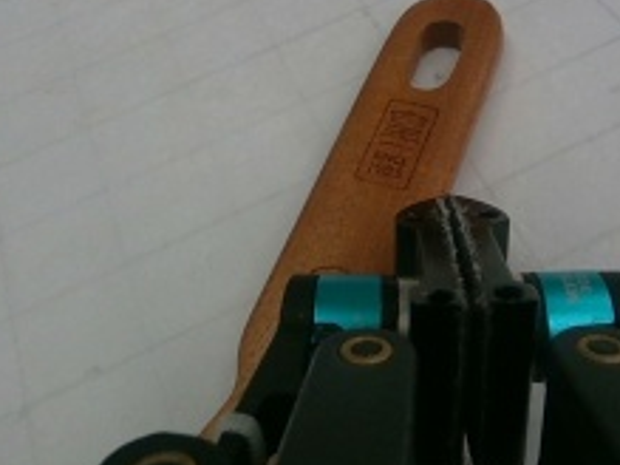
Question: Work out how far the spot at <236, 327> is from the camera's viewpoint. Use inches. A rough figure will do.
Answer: 5 inches

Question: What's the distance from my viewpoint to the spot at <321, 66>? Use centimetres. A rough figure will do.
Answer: 14 centimetres

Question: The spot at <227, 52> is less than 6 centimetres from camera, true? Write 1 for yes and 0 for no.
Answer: 0

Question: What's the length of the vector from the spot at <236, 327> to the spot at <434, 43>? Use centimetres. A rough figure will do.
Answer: 8 centimetres

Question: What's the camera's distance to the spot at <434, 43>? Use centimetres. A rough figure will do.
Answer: 14 centimetres

